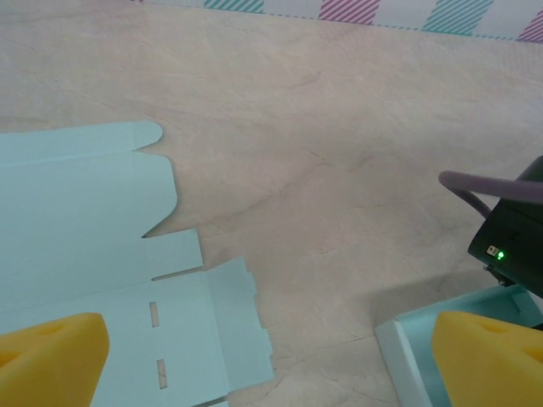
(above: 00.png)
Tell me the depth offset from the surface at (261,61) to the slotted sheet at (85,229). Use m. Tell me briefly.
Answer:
Roughly -0.140m.
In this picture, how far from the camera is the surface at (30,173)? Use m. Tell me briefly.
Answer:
Approximately 0.315m.
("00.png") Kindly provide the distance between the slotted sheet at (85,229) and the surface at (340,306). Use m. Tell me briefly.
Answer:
Around 0.237m, point to point.
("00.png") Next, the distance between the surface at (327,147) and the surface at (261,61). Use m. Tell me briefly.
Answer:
The distance is about 0.155m.
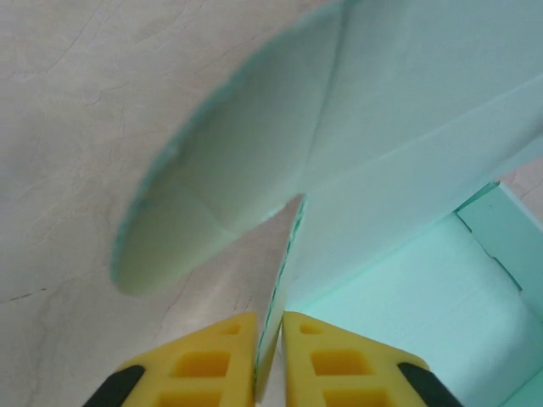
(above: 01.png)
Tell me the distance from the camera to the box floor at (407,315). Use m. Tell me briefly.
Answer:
It's 0.195m away.
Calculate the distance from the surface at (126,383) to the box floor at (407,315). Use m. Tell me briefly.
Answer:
Best guess: 0.178m.
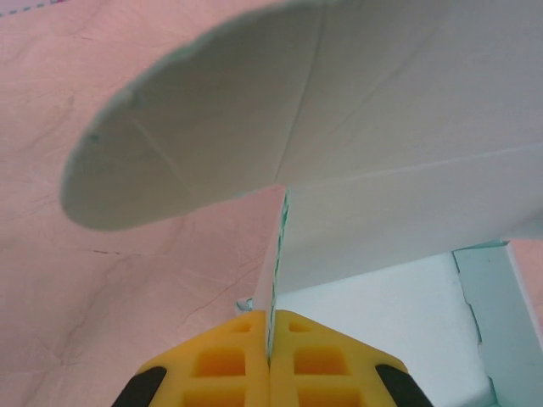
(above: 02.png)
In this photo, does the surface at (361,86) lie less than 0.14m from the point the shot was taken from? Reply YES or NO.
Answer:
YES
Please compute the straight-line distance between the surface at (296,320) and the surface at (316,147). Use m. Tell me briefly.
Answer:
~0.046m
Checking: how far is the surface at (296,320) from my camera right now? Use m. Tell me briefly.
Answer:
I'd estimate 0.083m.
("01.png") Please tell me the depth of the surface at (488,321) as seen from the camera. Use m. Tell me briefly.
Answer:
I'd say 0.199m.
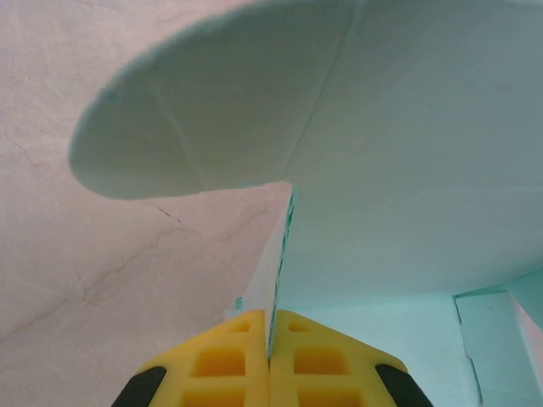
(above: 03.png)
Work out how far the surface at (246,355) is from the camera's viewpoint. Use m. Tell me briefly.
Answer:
The depth is 0.068m.
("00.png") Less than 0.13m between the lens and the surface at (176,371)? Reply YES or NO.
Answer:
NO
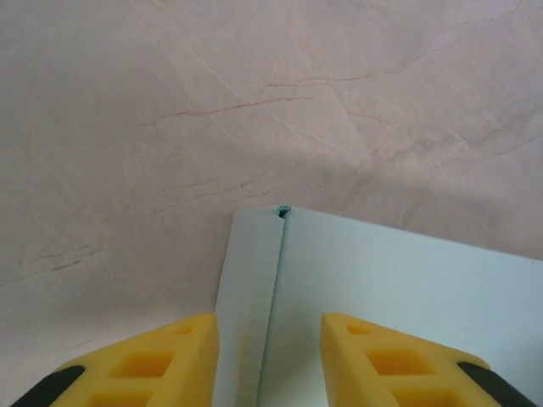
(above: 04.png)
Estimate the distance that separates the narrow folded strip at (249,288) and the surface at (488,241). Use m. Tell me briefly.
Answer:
Straight line: 0.154m.
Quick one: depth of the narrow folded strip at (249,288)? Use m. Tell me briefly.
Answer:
It's about 0.099m away.
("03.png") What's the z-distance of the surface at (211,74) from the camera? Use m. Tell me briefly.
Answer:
The depth is 0.064m.
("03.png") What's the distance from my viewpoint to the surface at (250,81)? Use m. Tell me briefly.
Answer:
The surface at (250,81) sits about 0.066m away.
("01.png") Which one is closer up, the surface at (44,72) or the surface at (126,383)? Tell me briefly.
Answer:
Going with the surface at (126,383).
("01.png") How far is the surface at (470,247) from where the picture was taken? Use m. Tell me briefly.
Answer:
0.213m or so.
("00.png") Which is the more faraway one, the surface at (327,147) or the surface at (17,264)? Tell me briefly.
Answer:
The surface at (327,147), it's more distant.
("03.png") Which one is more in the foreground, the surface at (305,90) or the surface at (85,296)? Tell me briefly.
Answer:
Closer: the surface at (305,90)
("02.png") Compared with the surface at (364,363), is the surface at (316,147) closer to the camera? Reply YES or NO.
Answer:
NO
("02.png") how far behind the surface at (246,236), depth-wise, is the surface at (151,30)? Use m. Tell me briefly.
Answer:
Around 0.074m, I think.
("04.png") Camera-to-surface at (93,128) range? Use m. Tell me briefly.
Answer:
About 0.115m.
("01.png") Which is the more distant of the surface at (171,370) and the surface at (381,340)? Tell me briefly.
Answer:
The surface at (381,340) is further.
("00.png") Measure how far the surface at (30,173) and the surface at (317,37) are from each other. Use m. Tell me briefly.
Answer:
It's about 0.398m.
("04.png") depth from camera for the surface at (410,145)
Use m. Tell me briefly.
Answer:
Its depth is about 0.166m.
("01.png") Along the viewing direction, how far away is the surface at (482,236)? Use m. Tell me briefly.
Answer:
It's 0.210m away.
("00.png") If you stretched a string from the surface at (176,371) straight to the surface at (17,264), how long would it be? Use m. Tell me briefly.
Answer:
0.160m
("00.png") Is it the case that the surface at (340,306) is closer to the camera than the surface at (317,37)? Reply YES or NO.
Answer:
YES
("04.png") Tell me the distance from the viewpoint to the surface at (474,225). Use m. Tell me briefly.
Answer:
Close to 0.180m.
